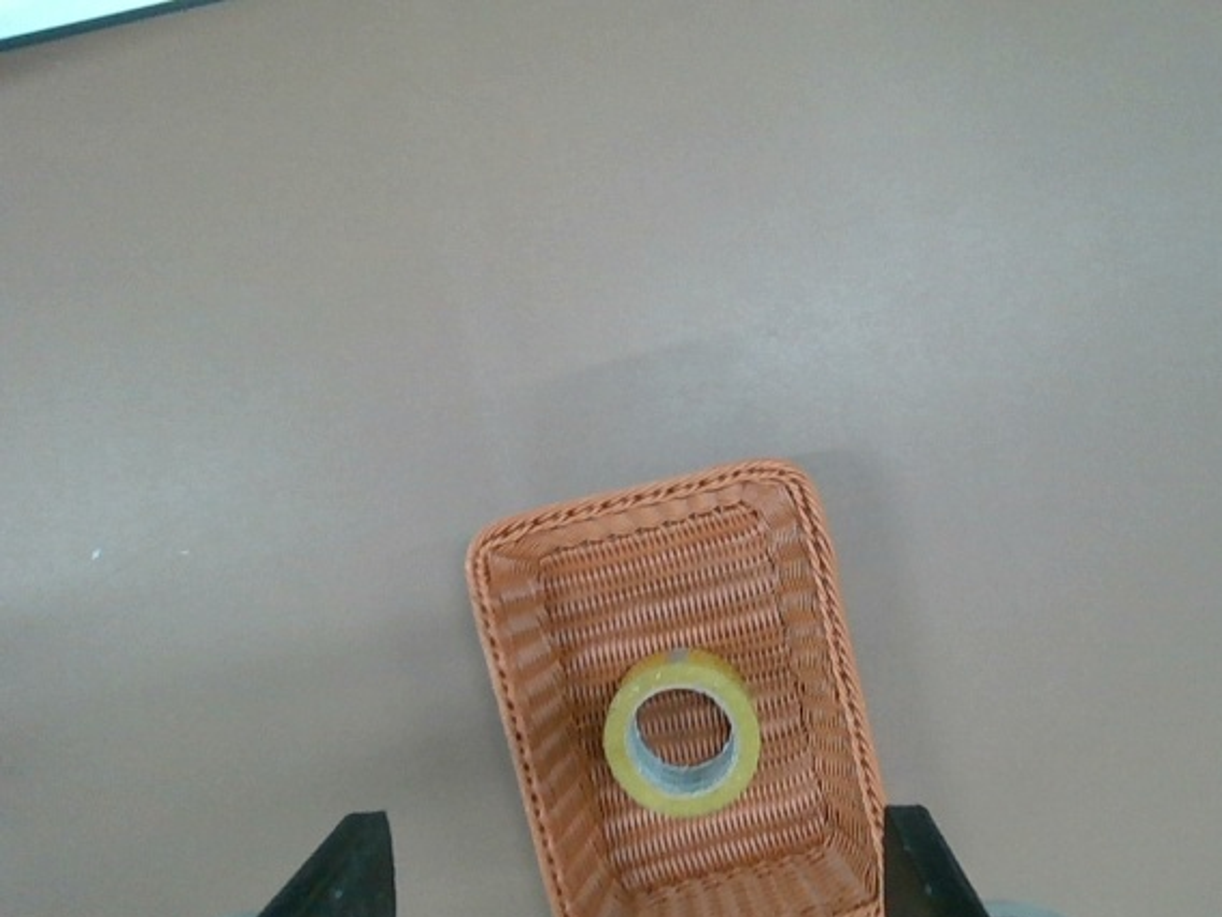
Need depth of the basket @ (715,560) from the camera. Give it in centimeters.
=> 61.4cm
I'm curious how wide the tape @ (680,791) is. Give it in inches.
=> 4.4in
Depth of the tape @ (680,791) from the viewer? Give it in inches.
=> 23.7in
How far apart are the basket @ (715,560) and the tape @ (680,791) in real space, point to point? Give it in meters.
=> 0.168m
